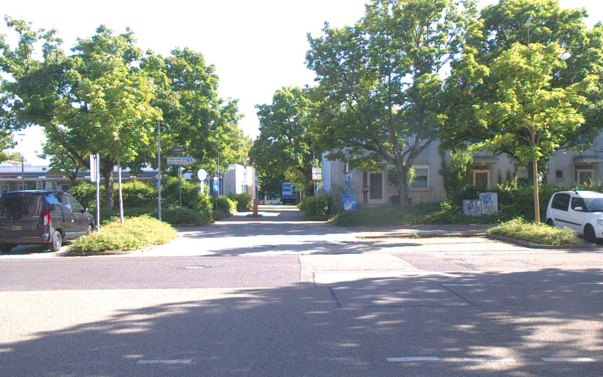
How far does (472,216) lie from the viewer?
26.7m

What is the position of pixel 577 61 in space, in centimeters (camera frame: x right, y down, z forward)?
(1280, -563, 2711)

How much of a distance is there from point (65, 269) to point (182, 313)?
6502 mm

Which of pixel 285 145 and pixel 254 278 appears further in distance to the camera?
pixel 285 145

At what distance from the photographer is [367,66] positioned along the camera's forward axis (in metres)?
28.9

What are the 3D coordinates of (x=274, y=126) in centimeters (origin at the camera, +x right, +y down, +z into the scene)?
(-263, -576, 5801)

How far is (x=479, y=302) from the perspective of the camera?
828cm

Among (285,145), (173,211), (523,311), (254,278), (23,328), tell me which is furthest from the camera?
(285,145)

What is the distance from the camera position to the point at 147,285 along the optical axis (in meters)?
10.3

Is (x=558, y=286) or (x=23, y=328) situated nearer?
(x=23, y=328)

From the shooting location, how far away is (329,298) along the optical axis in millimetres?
8635

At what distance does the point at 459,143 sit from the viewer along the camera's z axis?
3411 centimetres

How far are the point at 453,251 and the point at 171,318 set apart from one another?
10922 mm

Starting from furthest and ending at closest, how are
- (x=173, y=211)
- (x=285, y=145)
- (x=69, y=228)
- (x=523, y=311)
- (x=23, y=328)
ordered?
(x=285, y=145), (x=173, y=211), (x=69, y=228), (x=523, y=311), (x=23, y=328)

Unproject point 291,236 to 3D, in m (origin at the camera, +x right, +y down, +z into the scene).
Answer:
(-0.35, 1.65, 21.13)

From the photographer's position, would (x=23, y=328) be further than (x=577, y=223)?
No

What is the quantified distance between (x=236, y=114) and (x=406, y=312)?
38.9 m

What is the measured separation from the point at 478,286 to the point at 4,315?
7.04 meters

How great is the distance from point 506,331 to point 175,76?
24111 millimetres

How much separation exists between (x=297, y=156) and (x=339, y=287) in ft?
153

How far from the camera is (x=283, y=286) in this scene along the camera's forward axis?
9969 millimetres

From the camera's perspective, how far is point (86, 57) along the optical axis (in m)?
24.4

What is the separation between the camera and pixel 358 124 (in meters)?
27.1
